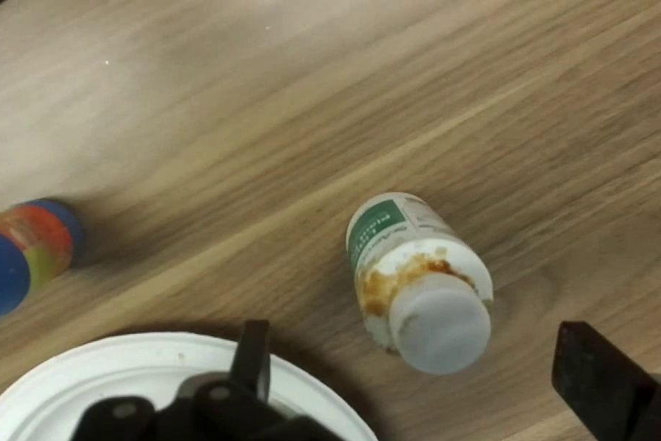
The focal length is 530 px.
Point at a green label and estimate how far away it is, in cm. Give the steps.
Location: (375, 227)
Endpoints: (348, 253), (396, 204)
Span in the image = sqrt((396 - 348)**2 + (253 - 204)**2) = 69 px
Physical span ~ 2.6 cm
Distance = focal length * physical span / span in the image = 530 * 2.6 / 69 = 20.0 cm
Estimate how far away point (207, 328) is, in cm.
25.2
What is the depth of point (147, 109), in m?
0.221
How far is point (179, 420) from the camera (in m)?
0.113
